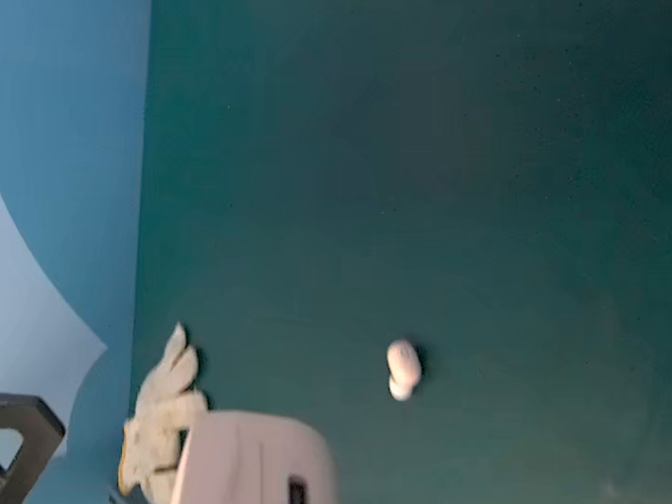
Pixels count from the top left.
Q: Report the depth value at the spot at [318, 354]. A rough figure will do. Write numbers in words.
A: forty-three centimetres
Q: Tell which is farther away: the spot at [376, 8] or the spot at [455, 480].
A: the spot at [376, 8]
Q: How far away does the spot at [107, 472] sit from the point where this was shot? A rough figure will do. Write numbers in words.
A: seventy-eight centimetres
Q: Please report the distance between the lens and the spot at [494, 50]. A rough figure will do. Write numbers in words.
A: thirty-two centimetres
